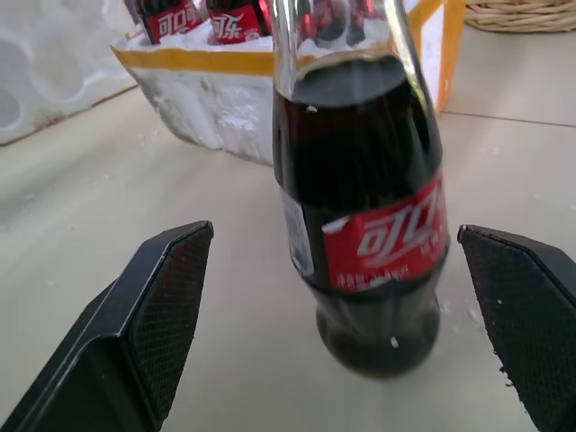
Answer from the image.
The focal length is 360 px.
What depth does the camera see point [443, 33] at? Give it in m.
0.242 m
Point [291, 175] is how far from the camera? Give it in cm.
9.6 cm
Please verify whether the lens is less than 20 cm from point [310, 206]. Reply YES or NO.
YES
